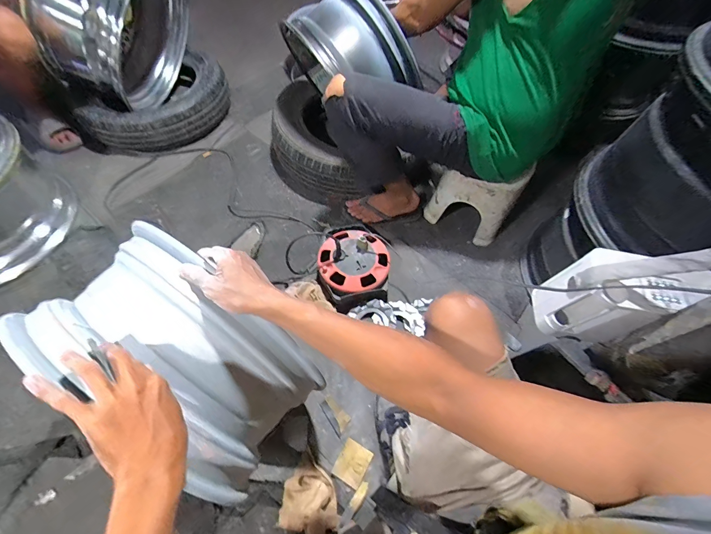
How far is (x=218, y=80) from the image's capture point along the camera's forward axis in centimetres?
112.7

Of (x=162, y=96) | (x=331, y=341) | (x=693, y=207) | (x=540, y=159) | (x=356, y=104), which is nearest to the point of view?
(x=331, y=341)

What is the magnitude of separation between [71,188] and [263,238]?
2.106 feet

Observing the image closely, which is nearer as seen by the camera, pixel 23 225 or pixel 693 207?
pixel 693 207

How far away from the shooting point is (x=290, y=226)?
1.012m

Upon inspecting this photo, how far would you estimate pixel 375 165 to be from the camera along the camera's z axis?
31.12 inches

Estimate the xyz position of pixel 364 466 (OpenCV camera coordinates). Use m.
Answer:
(0.019, 0.444, 0.716)

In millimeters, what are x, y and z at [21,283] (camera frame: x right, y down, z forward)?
(-902, 45, 869)

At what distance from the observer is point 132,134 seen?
103.4 centimetres

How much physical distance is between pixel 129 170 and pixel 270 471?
1019mm

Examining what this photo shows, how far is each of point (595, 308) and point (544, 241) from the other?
41.0 cm

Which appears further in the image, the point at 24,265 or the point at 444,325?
the point at 24,265

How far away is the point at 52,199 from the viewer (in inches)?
38.09

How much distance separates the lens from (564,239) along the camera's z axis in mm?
784

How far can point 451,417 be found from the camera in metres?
0.339

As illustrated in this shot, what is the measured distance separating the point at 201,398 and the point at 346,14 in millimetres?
838

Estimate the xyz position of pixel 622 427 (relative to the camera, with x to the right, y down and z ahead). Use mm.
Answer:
(187, 112, 225)

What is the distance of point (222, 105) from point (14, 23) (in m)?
0.520

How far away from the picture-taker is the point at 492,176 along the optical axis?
2.575 ft

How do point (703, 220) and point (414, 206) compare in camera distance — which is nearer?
point (703, 220)

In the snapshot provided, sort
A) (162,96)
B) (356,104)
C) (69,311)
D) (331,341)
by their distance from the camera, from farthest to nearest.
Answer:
1. (162,96)
2. (356,104)
3. (69,311)
4. (331,341)

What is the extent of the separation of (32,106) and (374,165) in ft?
3.629

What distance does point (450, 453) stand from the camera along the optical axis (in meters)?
0.468
